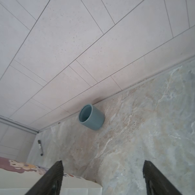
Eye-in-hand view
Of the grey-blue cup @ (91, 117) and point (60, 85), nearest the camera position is the grey-blue cup @ (91, 117).
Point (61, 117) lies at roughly 0.671 metres from the camera.
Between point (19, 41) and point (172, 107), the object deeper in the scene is point (19, 41).
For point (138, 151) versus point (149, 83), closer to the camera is point (138, 151).
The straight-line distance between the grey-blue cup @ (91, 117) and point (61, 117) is 0.348 metres.
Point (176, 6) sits 0.260 metres from the camera.
